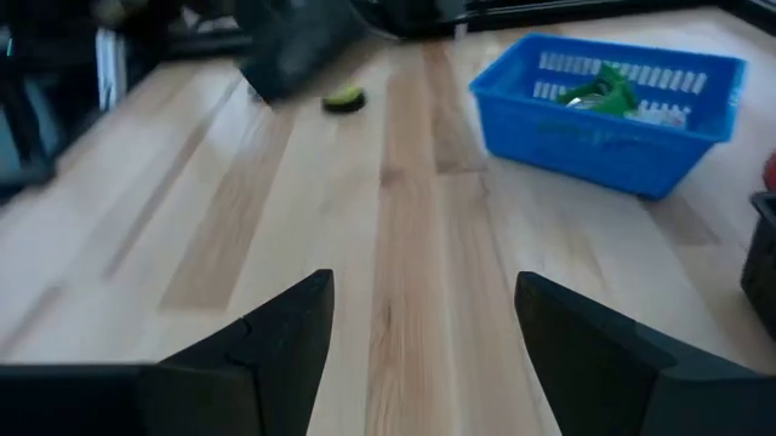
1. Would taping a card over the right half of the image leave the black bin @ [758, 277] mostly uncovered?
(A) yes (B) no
B
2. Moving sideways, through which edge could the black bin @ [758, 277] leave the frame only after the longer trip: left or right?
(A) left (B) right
A
